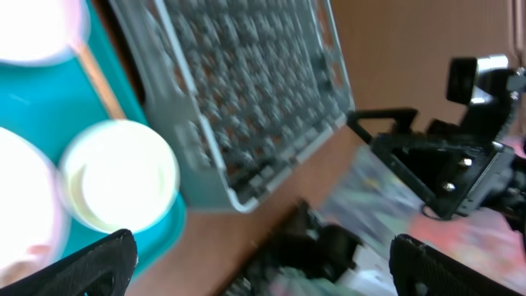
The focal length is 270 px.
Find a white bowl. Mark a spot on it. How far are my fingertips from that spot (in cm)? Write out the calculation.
Where the fingertips would meet: at (261, 243), depth ≈ 9.5 cm
White bowl: at (119, 167), depth ≈ 28.3 cm
Ahead = object depth - fingertip depth = 28.3 - 9.5 = 18.8 cm
Right of the fingertips ≈ -15.3 cm
Down from the fingertips ≈ -1.4 cm
Distance = √(ahead² + right² + down²) = √(18.8² + (-15.3)² + (-1.4)²) = 24.3 cm
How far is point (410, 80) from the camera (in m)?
0.781
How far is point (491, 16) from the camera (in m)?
0.637
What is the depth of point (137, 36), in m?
0.305
